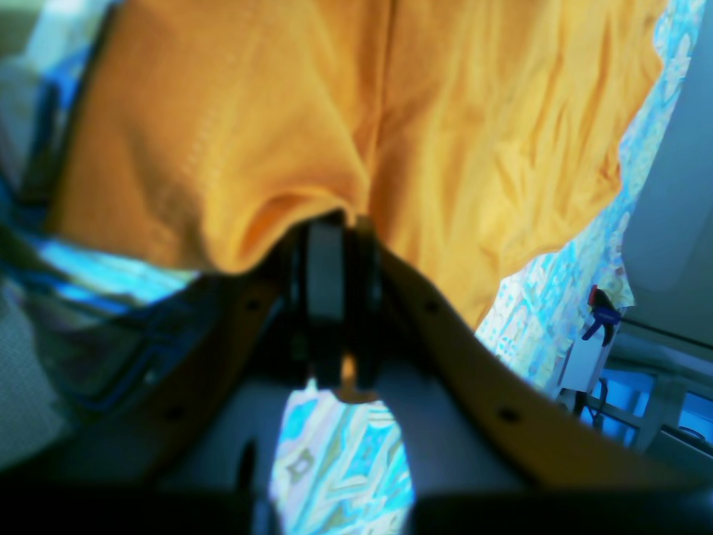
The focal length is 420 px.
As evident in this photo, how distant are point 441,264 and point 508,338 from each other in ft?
0.753

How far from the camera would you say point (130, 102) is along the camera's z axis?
0.219 feet

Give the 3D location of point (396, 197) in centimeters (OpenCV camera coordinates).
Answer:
(1.2, -2.1, 12.9)

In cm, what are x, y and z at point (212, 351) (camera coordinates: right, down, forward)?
(-2.5, 1.4, 7.0)

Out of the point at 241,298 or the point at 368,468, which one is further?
the point at 368,468

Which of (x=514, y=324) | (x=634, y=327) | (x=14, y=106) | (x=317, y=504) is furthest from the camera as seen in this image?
(x=634, y=327)

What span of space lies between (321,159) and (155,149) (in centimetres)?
3.9

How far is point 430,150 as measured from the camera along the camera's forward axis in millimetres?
128

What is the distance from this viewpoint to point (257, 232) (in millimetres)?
90

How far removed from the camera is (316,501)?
0.181m

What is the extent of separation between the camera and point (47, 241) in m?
0.072

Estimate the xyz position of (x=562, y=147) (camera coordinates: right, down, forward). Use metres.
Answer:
(0.119, -0.070, 0.247)

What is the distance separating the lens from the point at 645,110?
51.3 cm

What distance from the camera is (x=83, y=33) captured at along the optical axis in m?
0.065

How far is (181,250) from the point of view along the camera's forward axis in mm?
81

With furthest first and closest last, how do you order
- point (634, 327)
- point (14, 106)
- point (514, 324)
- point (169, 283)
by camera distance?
point (634, 327) > point (514, 324) > point (169, 283) > point (14, 106)

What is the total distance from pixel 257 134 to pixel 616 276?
0.829 metres

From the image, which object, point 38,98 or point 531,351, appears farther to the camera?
point 531,351

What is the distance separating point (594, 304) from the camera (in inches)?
29.63

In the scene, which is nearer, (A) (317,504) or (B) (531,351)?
(A) (317,504)

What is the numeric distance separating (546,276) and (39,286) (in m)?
0.403
